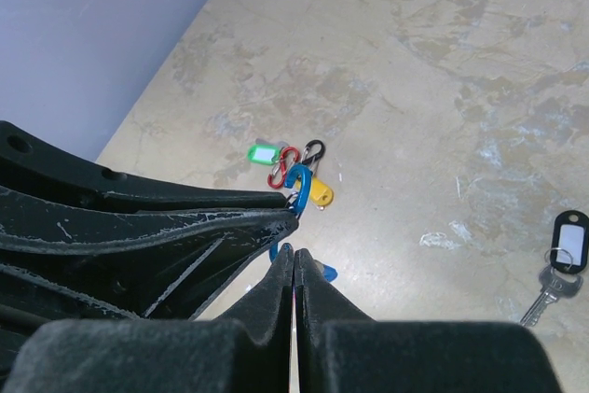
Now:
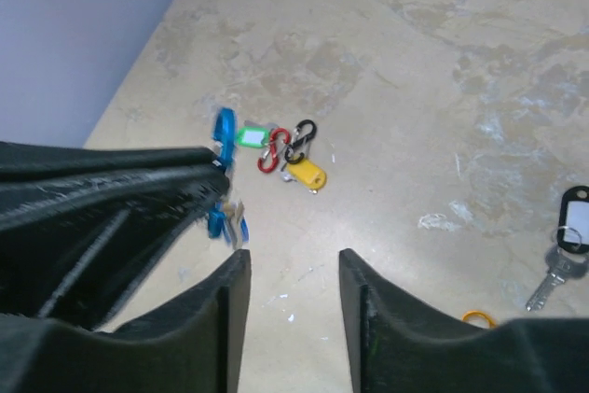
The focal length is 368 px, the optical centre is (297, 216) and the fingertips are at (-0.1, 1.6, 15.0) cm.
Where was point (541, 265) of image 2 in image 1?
[535, 283]
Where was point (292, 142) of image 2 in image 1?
[301, 160]
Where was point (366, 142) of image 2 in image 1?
[372, 163]
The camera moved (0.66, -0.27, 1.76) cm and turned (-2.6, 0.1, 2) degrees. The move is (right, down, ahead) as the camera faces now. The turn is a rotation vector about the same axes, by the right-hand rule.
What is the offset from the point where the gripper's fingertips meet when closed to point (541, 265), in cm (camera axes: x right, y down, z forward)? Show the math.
Match in image 1: (535, 283)
Lens distortion: small
With the camera's turn undone = (535, 283) rotated by (2.6, -0.1, -2) degrees = (534, 258)
Parallax in x = 534 − 541 = -7 px, too small to triangulate
Depth ≈ 25.4 cm
Right of the camera ≈ 17.2 cm
Down from the camera ≈ 3.4 cm
From the fingertips = (right, down, depth) − fingertips = (17.2, 3.4, 25.4) − (-0.1, 1.6, 15.0) = (17.3, 1.8, 10.4) cm
Would closing now pinch that exact spot? no
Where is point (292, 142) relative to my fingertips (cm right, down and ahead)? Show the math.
Match in image 1: (301, 160)
Lens distortion: small
With the camera's turn undone = (301, 160) rotated by (2.6, -0.1, -2) degrees = (298, 143)
Parallax in x = 298 − 292 = 6 px, too small to triangulate
Depth ≈ 38.7 cm
Right of the camera = (x − centre x) × depth ÷ focal length = (292 − 297) × 38.7 ÷ 368 = -0.5 cm
Down from the camera = (y − centre y) × depth ÷ focal length = (142 − 216) × 38.7 ÷ 368 = -7.8 cm
From the fingertips = (right, down, depth) − fingertips = (-0.5, -7.8, 38.7) − (-0.1, 1.6, 15.0) = (-0.4, -9.4, 23.7) cm
Would closing now pinch that exact spot? no
